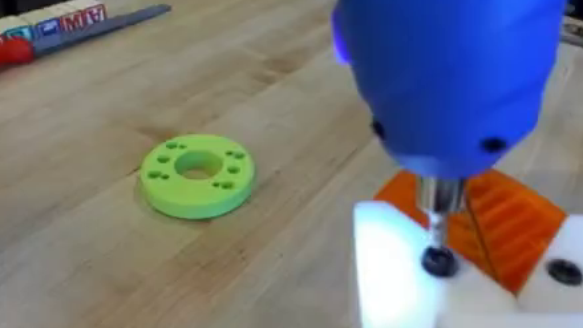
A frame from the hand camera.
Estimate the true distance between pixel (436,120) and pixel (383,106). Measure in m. 0.015m.
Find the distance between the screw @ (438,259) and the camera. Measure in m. 0.088m.
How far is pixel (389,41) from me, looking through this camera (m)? 0.111m.
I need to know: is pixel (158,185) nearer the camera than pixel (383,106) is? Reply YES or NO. NO.
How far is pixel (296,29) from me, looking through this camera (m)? 0.669m.
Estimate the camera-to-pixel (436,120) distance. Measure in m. 0.116m.
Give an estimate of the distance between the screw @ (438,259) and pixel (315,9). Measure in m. 0.692m.
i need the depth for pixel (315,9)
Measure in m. 0.731m.
